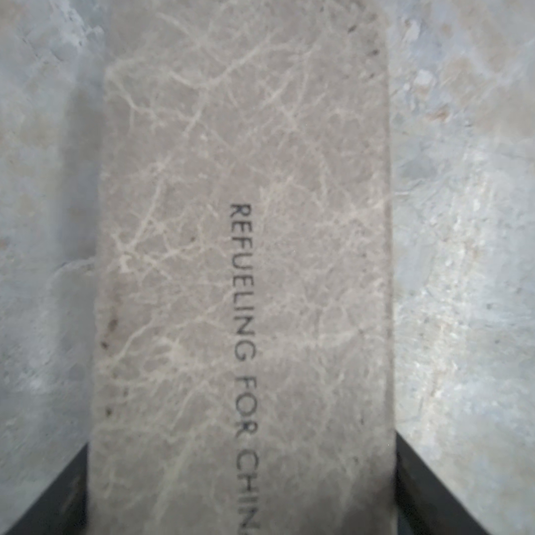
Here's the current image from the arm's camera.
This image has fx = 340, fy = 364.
| the marbled eyeglass case at 242,197 side-to-side offset from the gripper axis | left by 0.001 metres |
| the marbled eyeglass case at 242,197 up/down offset (gripper frame) | up by 0.062 metres |
